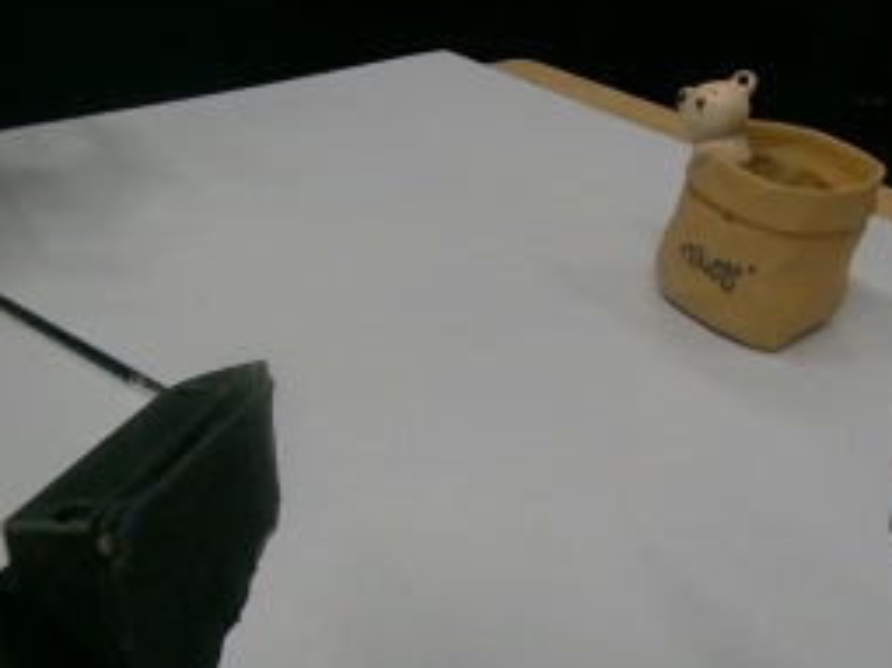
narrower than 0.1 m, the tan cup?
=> Yes.
